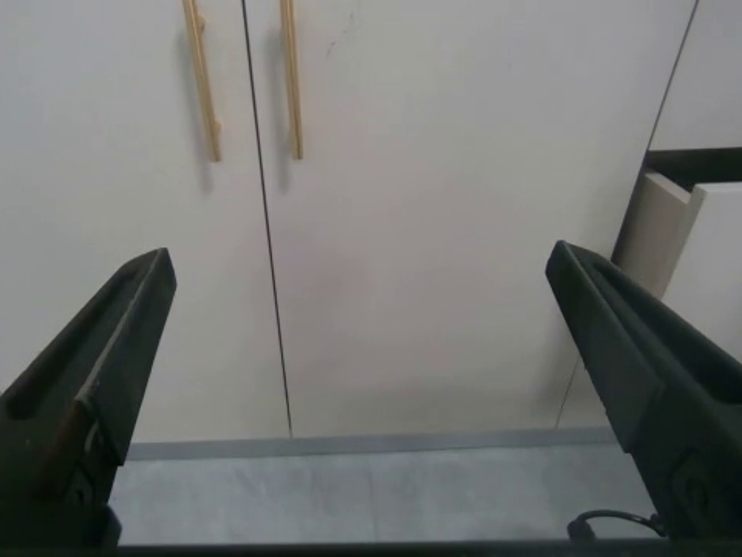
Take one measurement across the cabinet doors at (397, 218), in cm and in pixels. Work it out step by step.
Real size ≈ 38.7 cm
Opposite edges: (271, 218), (622, 218)
Size in pixels = 622 − 271 = 351 px
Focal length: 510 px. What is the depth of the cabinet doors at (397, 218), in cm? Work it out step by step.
Distance = focal length × real size ÷ size in pixels = 510 × 38.7 ÷ 351 = 56.2 cm
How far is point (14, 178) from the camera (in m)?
0.512
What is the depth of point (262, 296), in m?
0.605
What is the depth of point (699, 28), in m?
0.449
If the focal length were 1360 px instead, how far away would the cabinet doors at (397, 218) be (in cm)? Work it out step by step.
Distance = focal length × real size ÷ size in pixels = 1360 × 38.7 ÷ 351 = 149.9 cm
